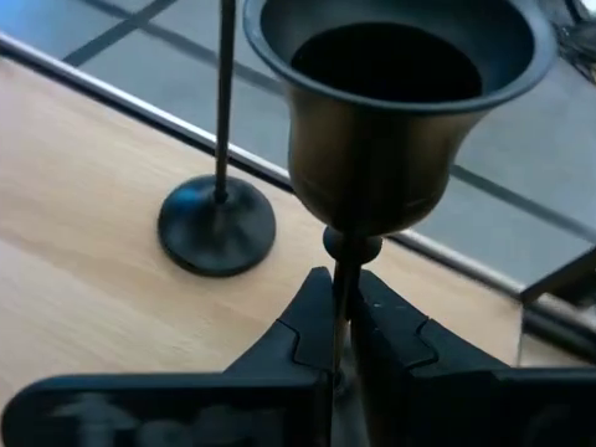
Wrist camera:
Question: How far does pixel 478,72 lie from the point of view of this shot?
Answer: Around 8.1 cm.

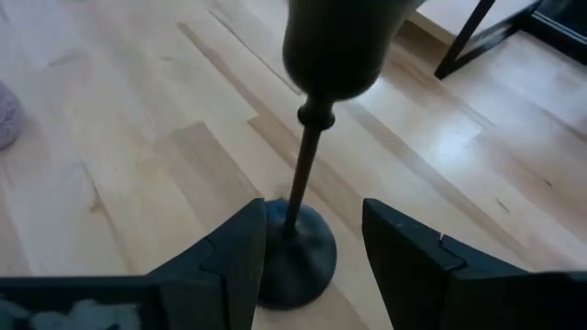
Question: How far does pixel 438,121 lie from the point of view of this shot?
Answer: Around 28.2 cm.

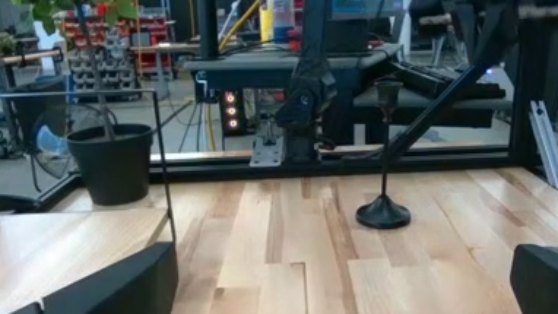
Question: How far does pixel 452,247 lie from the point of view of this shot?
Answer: Around 46.9 cm.

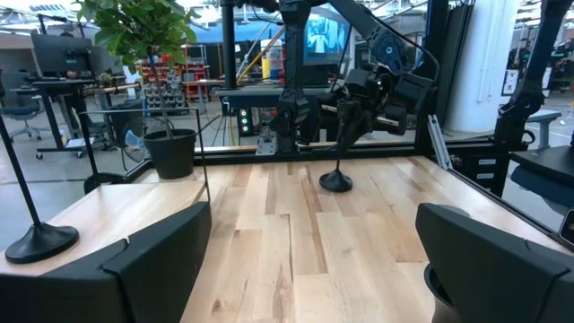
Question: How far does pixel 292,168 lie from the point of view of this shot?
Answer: Around 65.4 cm.

